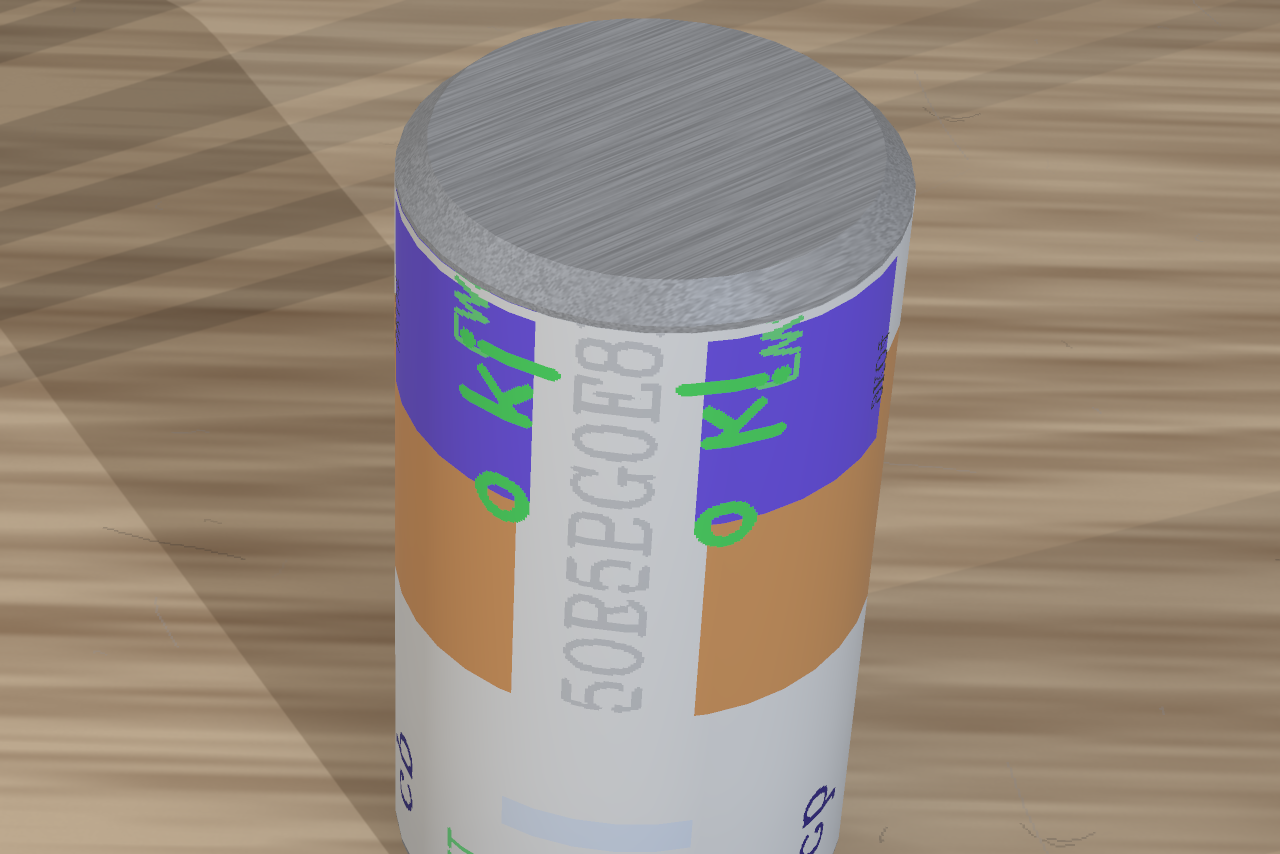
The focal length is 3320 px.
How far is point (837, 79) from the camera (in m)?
0.43
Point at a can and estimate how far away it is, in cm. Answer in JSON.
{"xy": [638, 441], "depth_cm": 40.7}
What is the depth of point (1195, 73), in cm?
66.2
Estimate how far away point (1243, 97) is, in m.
0.66
